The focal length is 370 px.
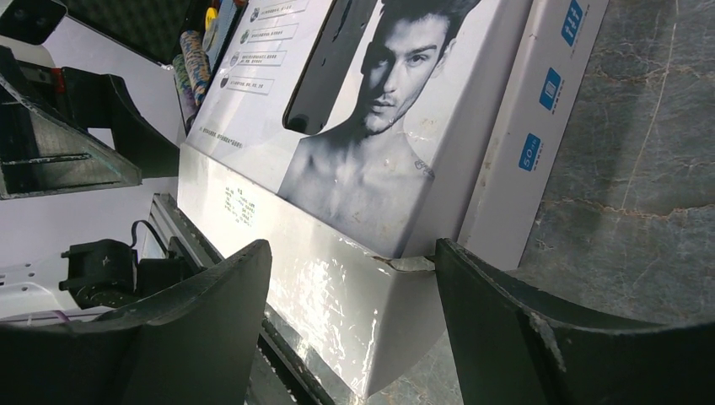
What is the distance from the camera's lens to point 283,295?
0.624ft

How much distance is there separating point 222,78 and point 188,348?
286 millimetres

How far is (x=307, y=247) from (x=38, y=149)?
0.21 meters

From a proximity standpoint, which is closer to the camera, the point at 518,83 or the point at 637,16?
the point at 518,83

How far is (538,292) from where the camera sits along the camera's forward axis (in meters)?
0.09

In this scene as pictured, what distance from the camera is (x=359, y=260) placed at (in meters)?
0.15

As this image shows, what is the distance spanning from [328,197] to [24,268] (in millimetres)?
493

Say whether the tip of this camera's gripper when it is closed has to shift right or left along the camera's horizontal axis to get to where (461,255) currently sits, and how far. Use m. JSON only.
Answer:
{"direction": "right", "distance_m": 0.036}

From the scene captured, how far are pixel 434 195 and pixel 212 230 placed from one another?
19.0 centimetres

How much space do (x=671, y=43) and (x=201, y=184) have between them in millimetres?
298

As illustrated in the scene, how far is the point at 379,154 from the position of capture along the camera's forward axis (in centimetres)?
15.9

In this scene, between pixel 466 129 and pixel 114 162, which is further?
pixel 114 162

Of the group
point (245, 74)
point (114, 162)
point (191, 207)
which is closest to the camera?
point (114, 162)

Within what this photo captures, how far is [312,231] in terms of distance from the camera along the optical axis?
17.5 cm

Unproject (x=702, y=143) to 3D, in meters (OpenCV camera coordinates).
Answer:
(0.140, -0.024, 0.146)

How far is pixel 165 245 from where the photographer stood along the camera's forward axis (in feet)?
2.25

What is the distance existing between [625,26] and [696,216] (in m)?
0.09

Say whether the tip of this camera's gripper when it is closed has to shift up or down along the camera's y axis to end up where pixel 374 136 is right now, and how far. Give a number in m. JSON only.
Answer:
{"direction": "up", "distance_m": 0.048}

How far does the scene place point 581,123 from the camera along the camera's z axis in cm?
18.0

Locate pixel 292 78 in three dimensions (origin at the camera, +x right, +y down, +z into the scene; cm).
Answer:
(-4.0, -7.9, 23.0)

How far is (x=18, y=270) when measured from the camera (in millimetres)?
447

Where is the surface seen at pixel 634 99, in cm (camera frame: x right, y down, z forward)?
(12.7, -4.8, 16.4)

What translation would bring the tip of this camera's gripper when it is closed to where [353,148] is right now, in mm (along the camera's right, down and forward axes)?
(0, -43, 22)

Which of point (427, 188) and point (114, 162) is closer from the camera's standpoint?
point (427, 188)

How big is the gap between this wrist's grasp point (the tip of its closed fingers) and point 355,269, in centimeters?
1.0

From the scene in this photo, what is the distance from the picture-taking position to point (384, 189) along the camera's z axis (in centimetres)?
15.2

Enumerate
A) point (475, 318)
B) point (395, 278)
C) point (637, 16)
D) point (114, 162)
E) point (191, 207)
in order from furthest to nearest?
1. point (191, 207)
2. point (114, 162)
3. point (637, 16)
4. point (395, 278)
5. point (475, 318)
